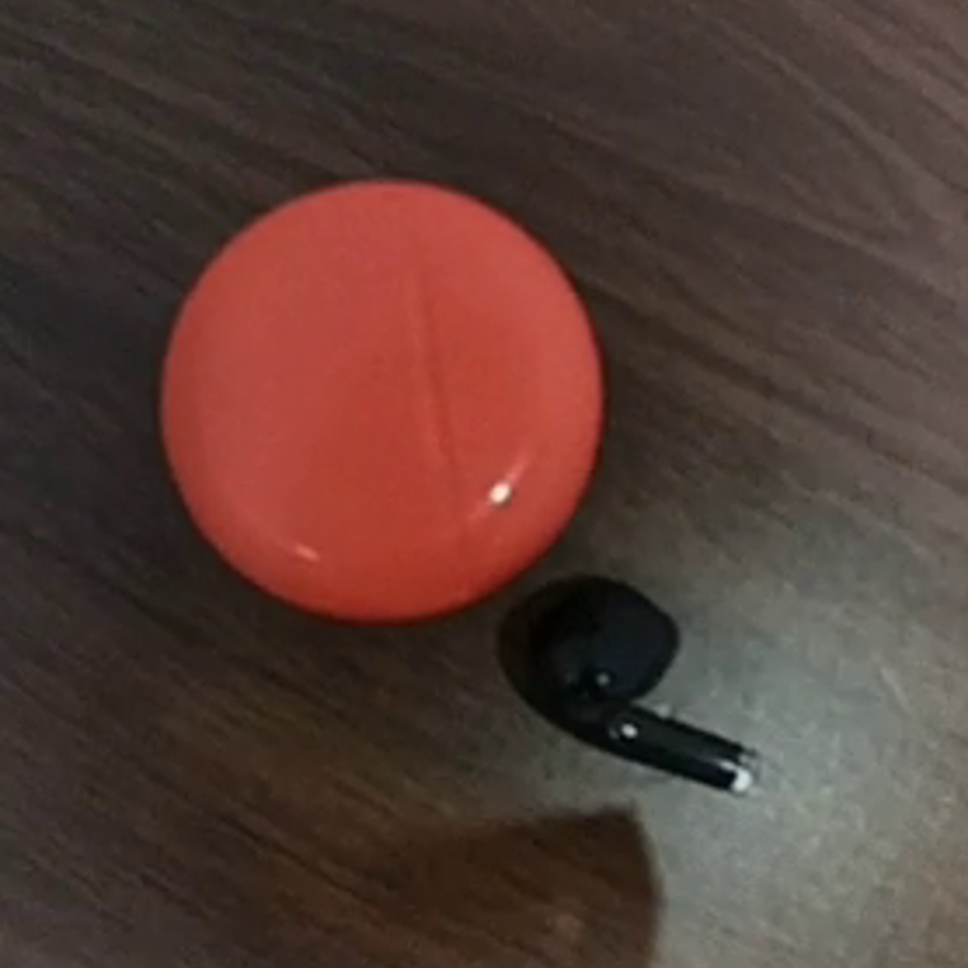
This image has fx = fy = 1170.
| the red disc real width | 4.8 centimetres. |
